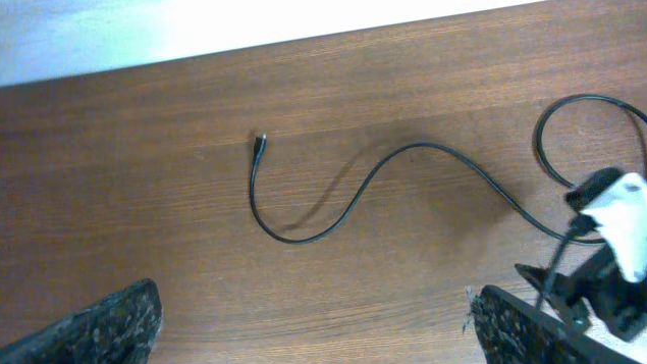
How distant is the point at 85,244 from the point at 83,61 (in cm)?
27.6

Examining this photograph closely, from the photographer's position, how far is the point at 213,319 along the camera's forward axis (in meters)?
0.441

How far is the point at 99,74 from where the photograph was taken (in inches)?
20.64

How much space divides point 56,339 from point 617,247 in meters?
0.337

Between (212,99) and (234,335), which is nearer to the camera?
(234,335)

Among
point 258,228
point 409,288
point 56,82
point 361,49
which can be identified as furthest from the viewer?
point 56,82

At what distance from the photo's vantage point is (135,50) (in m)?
0.487

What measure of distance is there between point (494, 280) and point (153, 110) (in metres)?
0.540

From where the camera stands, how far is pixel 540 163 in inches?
17.24

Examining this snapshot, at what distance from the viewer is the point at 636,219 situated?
247 mm

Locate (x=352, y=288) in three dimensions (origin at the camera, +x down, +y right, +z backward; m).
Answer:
(0.139, 0.037, -0.432)

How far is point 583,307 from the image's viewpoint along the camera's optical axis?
285 millimetres

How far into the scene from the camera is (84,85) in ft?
1.718

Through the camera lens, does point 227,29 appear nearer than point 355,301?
No

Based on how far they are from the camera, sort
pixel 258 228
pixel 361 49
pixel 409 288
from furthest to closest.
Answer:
pixel 361 49 → pixel 258 228 → pixel 409 288

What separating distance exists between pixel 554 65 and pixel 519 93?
0.215 ft

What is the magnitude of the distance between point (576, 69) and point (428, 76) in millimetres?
203

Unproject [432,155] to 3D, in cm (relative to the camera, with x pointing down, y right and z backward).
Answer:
(-3.6, 15.0, -45.3)

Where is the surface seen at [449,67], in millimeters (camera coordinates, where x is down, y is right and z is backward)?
(-164, 182, -473)

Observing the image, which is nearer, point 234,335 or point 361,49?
point 234,335

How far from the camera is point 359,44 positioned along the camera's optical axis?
49.2 cm

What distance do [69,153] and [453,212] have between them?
57.4 cm

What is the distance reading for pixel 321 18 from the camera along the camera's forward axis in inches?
18.42
